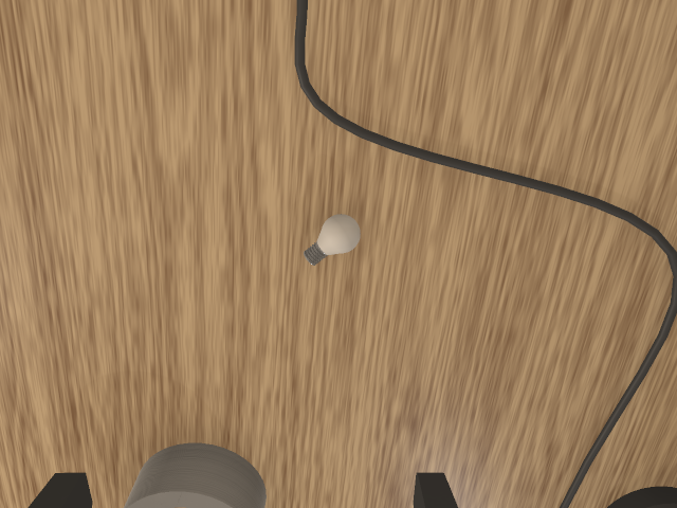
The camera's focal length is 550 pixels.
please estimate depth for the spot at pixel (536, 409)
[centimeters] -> 41
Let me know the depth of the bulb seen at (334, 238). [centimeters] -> 33
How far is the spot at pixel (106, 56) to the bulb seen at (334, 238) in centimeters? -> 17
